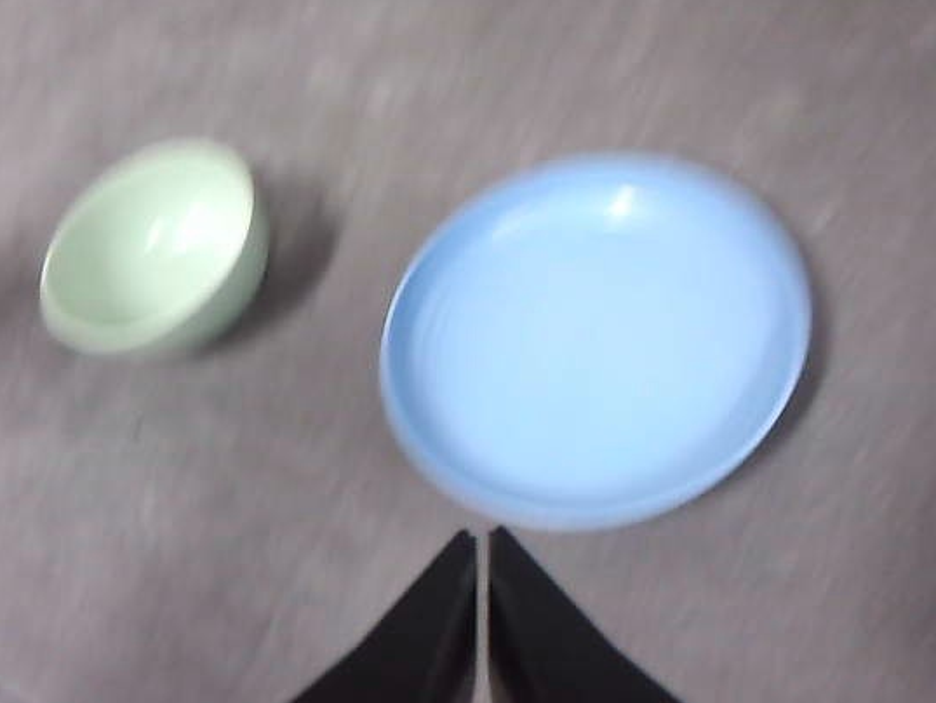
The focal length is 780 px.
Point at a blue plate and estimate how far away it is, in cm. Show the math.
Pixel: (594, 347)
Edges: (381, 341), (806, 341)
Apparent span = 806 - 381 = 425 px
True span ≈ 20.1 cm
Depth = focal length * true span / apparent span = 780 * 20.1 / 425 = 36.9 cm
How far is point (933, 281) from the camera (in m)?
0.359
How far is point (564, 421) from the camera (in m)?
0.376
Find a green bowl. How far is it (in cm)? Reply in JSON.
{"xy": [157, 254], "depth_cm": 50.5}
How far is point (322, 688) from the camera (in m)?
0.078
